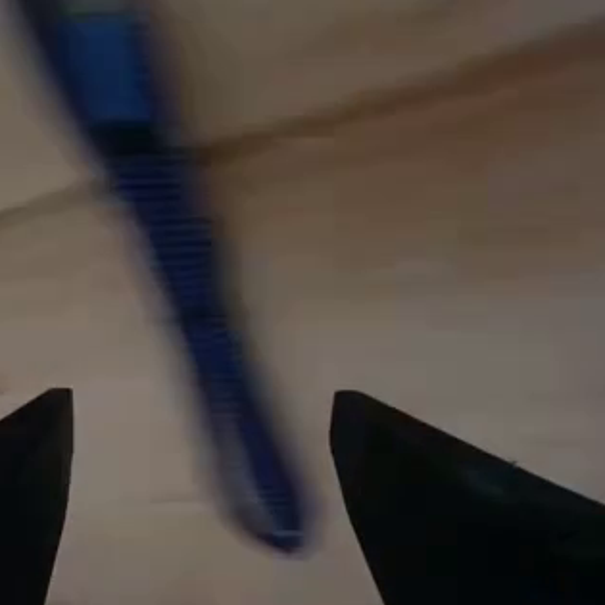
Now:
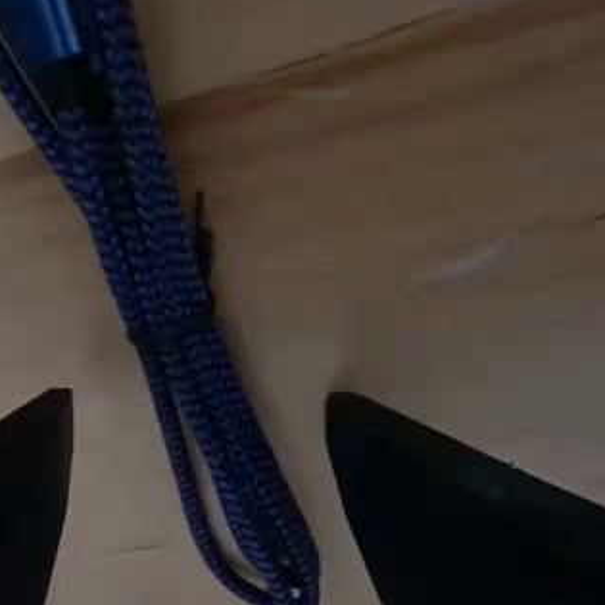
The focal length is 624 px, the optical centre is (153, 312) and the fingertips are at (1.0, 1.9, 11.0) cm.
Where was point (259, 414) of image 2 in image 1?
[269, 390]
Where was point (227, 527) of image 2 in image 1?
[243, 483]
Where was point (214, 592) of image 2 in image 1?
[231, 541]
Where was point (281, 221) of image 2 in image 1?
[282, 233]
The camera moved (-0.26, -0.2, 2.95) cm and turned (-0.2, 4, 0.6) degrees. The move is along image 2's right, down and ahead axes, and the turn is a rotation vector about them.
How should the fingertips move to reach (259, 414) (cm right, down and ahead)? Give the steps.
In image 1: (269, 390)
Lens distortion: small
Without the rotation = (269, 390) rotated by (0.2, -4, -0.6) degrees = (225, 386)
Disparity in x = 225 - 259 = -34 px
Pixels from centre = 225 - 153 = 72 px
Depth = (focal length * move right - pixels from centre * move ahead) / disparity = (624 * (-0.26) - 72 * 2.95) / (-34) = (-162.24 - 212.4) / (-34) = -374.64 / (-34) = 11.0 cm
Right of the camera = (x - centre x) * depth / focal length = (259 - 153) * 11.0 / 624 = 1.9 cm
Down from the camera = (y - centre y) * depth / focal length = (414 - 312) * 11.0 / 624 = 1.8 cm
Offset = (right, down, depth) - fingertips = (1.9, 1.8, 11.0) - (1.0, 1.9, 11.0) = (0.9, -0.1, 0.0) cm
Between the fingers? yes
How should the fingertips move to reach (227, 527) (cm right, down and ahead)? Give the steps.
In image 1: (243, 483)
Lens distortion: small
Without the rotation = (243, 483) rotated by (0.2, -4, -0.6) degrees = (201, 479)
Disparity in y = 479 - 527 = -48 px
Pixels from centre = 479 - 312 = 167 px
Depth = (focal length * move down - pixels from centre * move ahead) / disparity = (624 * (-0.2) - 167 * 2.95) / (-48) = (-124.8 - 492.65) / (-48) = -617.45 / (-48) = 12.9 cm
Right of the camera = (x - centre x) * depth / focal length = (227 - 153) * 12.9 / 624 = 1.5 cm
Down from the camera = (y - centre y) * depth / focal length = (527 - 312) * 12.9 / 624 = 4.4 cm
Offset = (right, down, depth) - fingertips = (1.5, 4.4, 12.9) - (1.0, 1.9, 11.0) = (0.5, 2.5, 1.9) cm
Between the fingers? no
